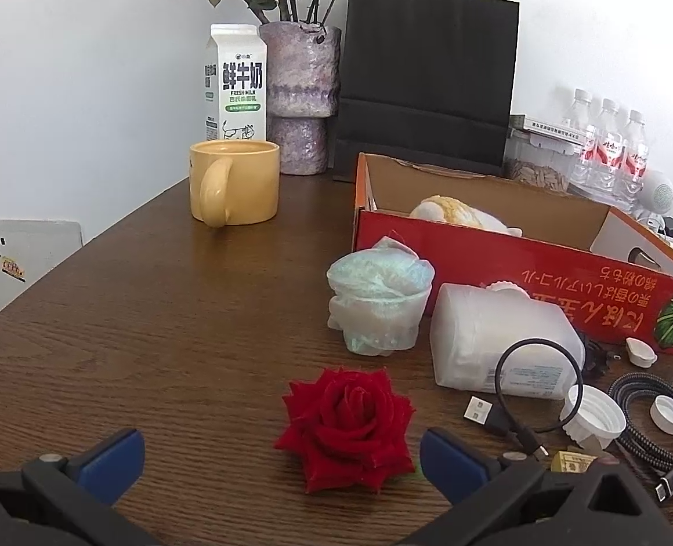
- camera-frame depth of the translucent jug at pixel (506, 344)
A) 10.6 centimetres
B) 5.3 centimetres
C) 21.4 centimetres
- C
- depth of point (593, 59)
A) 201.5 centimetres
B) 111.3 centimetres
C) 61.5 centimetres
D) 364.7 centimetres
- C
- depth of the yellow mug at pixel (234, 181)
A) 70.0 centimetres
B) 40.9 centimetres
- B
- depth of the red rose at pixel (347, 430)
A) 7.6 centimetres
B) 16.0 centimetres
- B
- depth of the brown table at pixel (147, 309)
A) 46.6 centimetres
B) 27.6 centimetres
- B
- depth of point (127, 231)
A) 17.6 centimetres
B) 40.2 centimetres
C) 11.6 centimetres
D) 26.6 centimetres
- B
